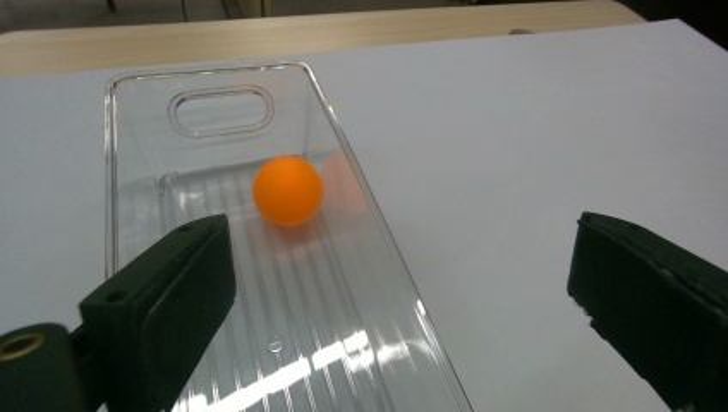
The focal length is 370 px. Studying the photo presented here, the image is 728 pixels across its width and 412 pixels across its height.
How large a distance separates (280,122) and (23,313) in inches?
7.12

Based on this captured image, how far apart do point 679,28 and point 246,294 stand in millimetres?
637

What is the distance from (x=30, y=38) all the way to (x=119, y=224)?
0.311m

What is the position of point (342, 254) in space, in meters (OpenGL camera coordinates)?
(-0.013, -0.029, -0.223)

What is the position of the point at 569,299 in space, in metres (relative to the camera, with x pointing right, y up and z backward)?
(0.127, -0.058, -0.230)

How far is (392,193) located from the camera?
25.7 cm

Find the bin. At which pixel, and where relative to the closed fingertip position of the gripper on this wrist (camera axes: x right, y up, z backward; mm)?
(138,129), offset (-133, 49, -88)

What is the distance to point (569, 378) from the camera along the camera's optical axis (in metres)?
0.201

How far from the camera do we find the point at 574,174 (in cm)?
29.8

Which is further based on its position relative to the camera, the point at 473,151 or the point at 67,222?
the point at 473,151

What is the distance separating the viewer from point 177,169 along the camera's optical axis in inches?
9.29

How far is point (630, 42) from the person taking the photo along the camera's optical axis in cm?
45.2

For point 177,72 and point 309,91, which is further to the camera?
point 309,91

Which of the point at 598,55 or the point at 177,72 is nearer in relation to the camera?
the point at 177,72

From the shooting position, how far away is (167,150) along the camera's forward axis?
0.728 feet

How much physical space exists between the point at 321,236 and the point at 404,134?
0.113 m

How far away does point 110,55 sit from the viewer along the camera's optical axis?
12.78 inches

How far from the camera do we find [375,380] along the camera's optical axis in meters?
0.185
